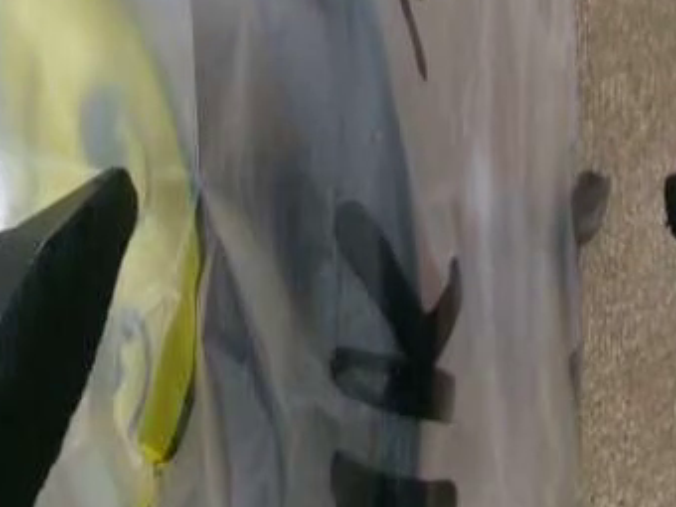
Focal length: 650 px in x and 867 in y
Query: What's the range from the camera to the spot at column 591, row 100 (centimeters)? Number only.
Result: 35
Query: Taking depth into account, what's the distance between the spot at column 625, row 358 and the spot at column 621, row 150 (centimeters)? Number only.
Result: 8
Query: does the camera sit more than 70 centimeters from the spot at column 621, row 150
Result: nope
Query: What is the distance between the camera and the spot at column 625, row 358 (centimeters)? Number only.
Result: 33
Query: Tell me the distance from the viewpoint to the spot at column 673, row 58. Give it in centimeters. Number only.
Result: 34
